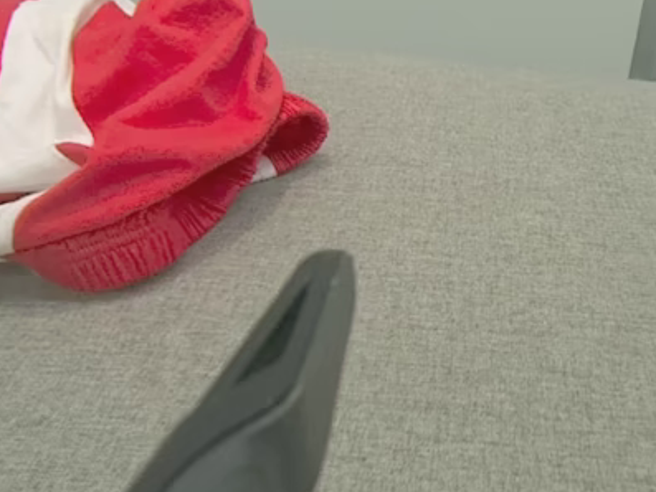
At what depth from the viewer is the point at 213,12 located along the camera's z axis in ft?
1.044

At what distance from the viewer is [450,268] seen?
285 millimetres

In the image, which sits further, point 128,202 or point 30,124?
point 30,124

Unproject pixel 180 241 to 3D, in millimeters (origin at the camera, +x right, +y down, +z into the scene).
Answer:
(-48, -2, 290)

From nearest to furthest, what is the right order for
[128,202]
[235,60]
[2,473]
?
1. [2,473]
2. [128,202]
3. [235,60]

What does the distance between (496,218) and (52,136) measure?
0.166 metres

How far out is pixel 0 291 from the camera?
29.2 cm

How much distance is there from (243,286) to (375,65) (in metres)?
0.207

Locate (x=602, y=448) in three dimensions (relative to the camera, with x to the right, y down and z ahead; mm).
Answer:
(78, 58, 219)

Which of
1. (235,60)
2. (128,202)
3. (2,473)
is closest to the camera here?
(2,473)

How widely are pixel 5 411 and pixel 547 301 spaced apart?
16.8 centimetres

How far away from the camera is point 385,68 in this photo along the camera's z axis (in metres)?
0.443

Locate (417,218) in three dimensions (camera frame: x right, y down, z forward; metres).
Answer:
(0.035, -0.011, 0.310)

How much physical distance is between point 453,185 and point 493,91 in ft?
0.352

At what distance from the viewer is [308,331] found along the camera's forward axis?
91mm

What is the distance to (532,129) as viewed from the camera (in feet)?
1.218

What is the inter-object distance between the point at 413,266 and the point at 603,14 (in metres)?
0.531

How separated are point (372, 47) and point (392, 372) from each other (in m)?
0.580

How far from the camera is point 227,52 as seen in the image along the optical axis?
305 millimetres

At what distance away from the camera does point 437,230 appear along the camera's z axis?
304 mm

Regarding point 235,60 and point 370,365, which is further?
point 235,60

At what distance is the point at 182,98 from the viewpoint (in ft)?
0.955

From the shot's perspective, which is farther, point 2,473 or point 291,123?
point 291,123
